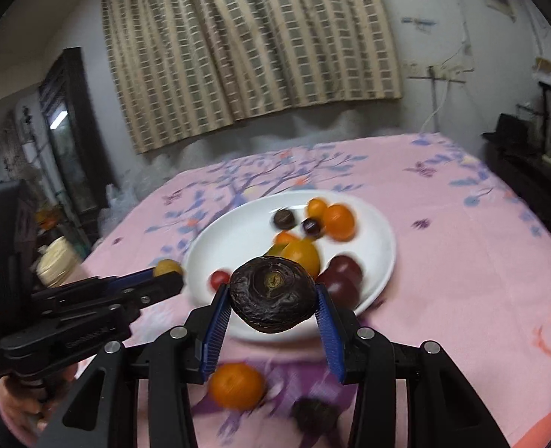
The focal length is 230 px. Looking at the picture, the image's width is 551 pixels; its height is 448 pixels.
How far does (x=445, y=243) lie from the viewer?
23.1cm

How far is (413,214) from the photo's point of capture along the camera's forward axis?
298 millimetres

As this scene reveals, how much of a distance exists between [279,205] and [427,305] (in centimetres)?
26.3

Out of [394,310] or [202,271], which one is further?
[202,271]

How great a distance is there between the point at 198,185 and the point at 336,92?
0.726 meters

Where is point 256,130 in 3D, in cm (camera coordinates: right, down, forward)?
(-9.6, -46.7, 108.9)

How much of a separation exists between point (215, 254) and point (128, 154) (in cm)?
142.0

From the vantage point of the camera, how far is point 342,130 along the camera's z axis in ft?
3.302

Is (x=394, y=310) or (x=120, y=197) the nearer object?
(x=394, y=310)

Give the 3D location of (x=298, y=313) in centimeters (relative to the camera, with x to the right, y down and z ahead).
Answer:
(1.1, 4.1, 10.1)

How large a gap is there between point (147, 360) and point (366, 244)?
0.262m

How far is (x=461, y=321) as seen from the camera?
15.0cm

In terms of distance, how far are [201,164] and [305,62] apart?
31.08 inches

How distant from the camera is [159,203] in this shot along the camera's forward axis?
1.887 feet

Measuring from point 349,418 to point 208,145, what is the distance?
1.267 meters

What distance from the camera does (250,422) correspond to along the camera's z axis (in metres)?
0.136

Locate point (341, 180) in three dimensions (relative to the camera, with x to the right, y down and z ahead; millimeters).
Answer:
(130, -86, 438)

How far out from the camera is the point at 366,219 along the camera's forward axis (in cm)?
29.1

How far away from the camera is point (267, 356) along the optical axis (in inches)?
7.37

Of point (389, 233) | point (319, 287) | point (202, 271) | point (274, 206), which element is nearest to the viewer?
point (319, 287)

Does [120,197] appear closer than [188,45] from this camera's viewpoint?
No

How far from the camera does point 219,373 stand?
0.154 meters

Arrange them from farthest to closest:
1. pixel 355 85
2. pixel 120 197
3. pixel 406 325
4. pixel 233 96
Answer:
pixel 120 197
pixel 233 96
pixel 355 85
pixel 406 325
